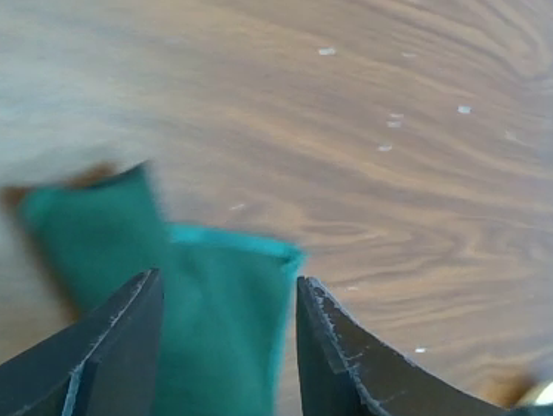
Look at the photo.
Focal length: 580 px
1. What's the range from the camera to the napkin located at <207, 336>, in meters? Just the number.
0.290
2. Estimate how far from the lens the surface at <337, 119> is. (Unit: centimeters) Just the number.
36.6
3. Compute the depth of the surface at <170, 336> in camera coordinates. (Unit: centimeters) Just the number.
27.3
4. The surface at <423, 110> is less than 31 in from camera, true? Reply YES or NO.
YES.
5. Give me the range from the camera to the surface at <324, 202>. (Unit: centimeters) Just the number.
36.5
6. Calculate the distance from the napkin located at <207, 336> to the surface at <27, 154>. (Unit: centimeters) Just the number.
12.3
